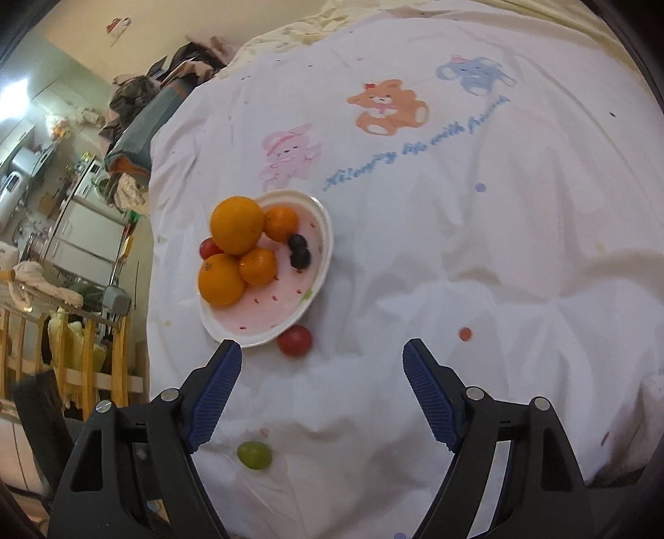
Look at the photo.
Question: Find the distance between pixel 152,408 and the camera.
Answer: approx. 0.062 metres

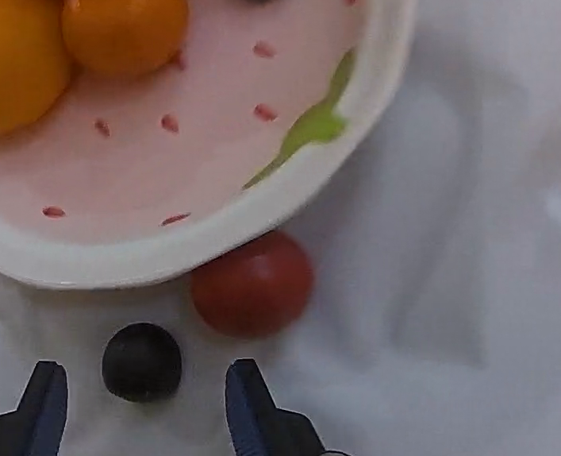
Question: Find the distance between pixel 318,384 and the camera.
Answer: approx. 0.132 metres

